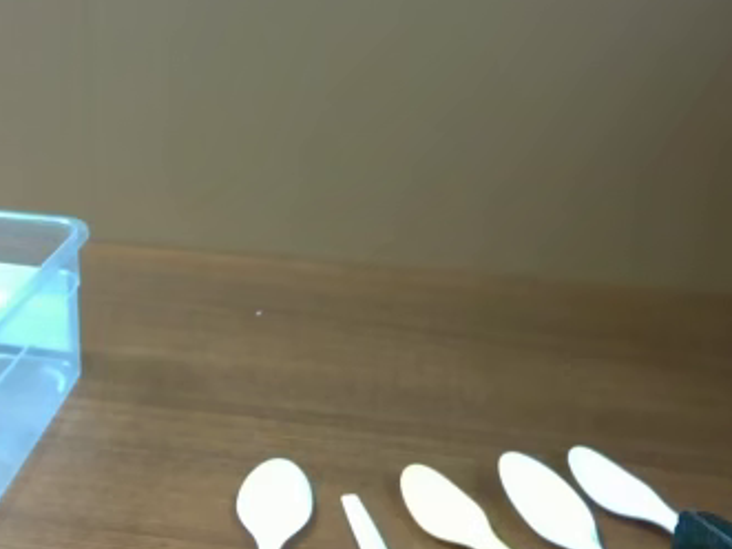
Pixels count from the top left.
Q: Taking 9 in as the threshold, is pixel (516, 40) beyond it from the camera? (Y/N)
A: Y.
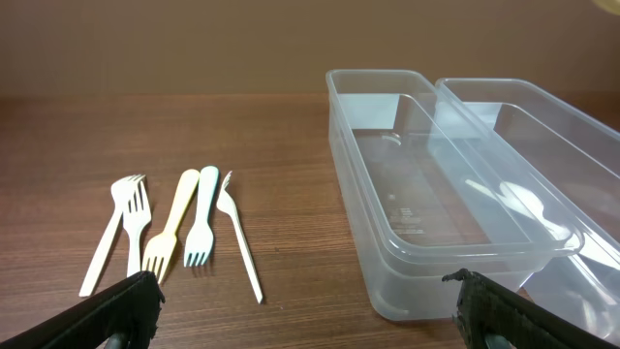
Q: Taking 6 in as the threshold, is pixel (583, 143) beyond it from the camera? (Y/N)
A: Y.
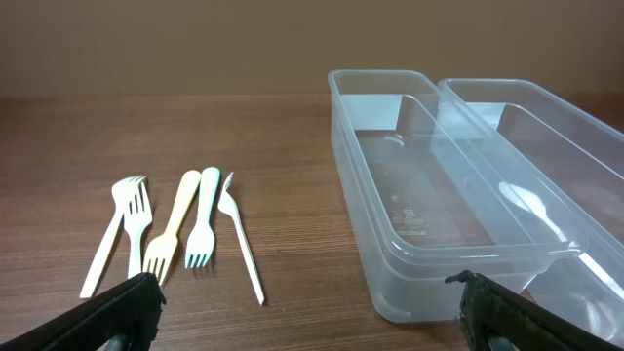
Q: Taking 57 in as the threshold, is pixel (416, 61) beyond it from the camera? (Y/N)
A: N.
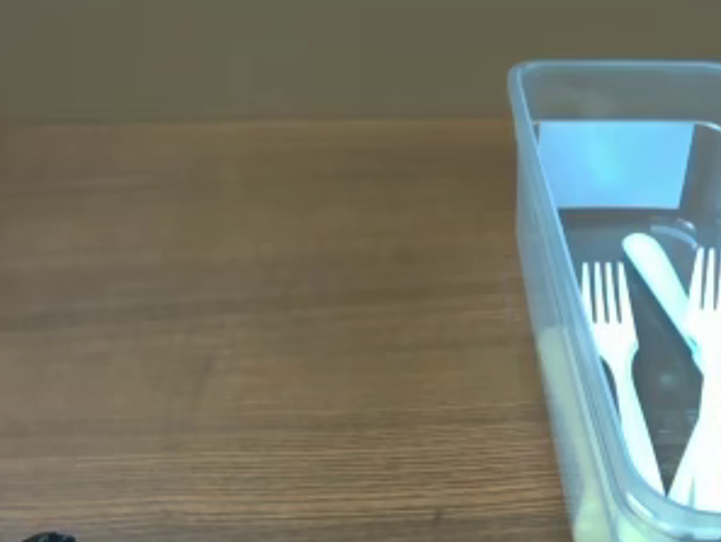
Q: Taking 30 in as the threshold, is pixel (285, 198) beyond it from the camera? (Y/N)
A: N.
